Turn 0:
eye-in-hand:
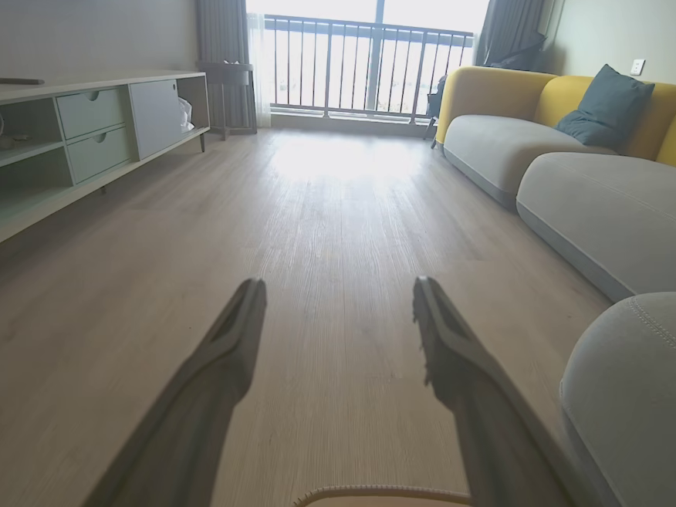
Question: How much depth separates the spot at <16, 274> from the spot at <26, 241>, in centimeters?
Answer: Approx. 18 cm

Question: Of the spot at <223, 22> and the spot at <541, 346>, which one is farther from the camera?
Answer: The spot at <223, 22>

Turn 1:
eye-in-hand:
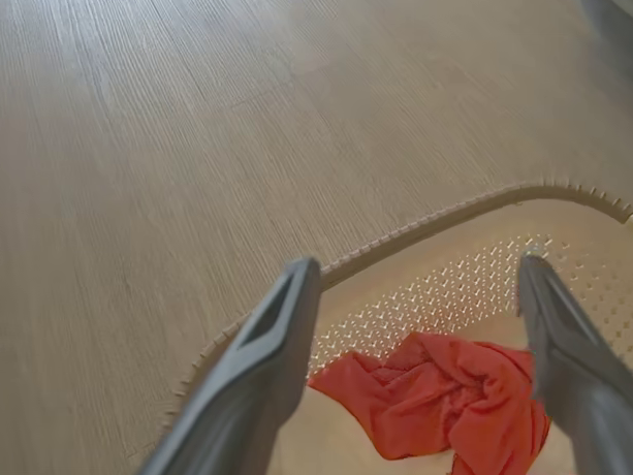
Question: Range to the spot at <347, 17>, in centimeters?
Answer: Approx. 65 cm

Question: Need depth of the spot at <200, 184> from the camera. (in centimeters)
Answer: Approx. 56 cm

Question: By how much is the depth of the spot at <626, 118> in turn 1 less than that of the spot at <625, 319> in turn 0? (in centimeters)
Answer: 7 cm

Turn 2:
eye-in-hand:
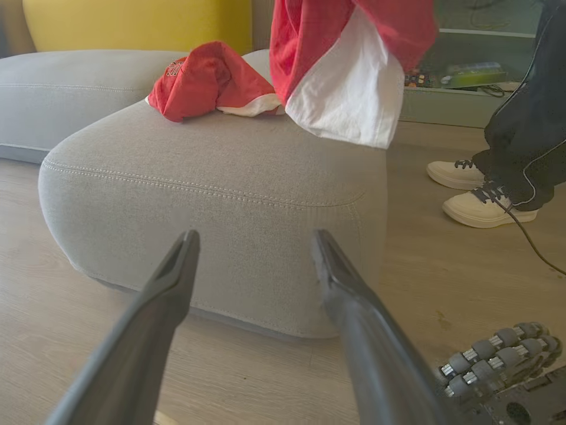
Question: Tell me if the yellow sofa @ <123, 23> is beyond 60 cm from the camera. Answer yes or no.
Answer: Yes

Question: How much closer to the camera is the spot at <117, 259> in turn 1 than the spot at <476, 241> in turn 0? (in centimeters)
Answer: 96 cm

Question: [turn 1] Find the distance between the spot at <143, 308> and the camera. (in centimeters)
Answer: Approx. 51 cm

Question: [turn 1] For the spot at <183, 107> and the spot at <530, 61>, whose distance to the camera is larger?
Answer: The spot at <183, 107>

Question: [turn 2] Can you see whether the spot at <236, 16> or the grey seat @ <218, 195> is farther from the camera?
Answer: The spot at <236, 16>

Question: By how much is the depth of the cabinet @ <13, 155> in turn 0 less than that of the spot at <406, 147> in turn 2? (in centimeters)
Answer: 28 cm

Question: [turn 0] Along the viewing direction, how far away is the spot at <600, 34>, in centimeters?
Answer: Approx. 230 cm

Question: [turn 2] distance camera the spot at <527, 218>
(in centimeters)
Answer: Approx. 88 cm

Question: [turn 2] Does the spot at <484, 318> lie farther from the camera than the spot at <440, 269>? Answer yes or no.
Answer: No

